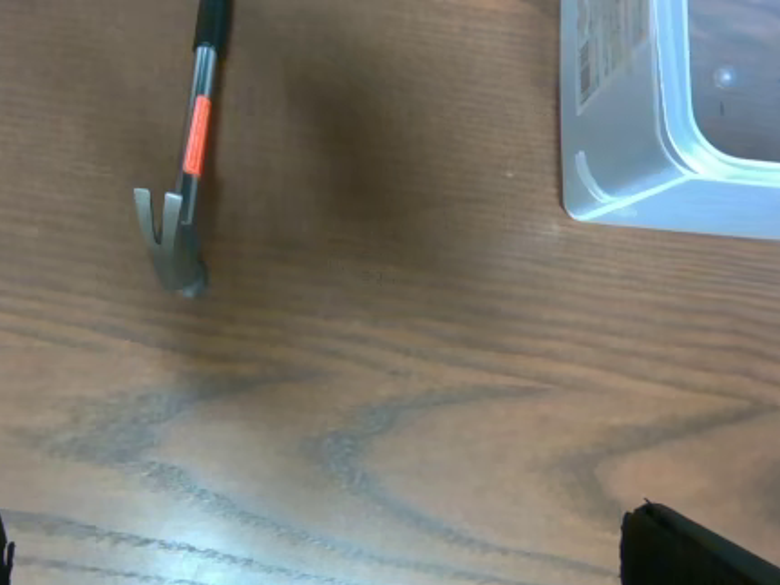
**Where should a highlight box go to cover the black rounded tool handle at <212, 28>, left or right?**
left

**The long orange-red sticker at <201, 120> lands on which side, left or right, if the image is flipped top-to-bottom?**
left

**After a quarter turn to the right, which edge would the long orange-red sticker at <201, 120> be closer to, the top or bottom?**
top

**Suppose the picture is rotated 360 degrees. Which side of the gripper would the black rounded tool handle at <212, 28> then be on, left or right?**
left

